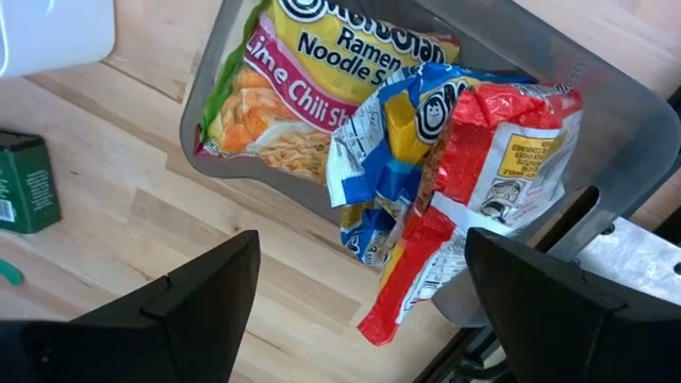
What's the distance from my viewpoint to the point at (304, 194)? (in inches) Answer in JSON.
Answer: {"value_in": 10.5}
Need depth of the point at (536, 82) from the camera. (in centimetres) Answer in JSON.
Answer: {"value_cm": 20.4}
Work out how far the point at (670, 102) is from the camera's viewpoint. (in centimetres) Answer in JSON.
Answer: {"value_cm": 19.8}
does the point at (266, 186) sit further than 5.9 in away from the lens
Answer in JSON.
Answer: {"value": true}
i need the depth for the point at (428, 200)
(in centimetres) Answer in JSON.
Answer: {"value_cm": 12.3}
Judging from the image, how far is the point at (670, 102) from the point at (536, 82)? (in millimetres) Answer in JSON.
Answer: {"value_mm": 76}
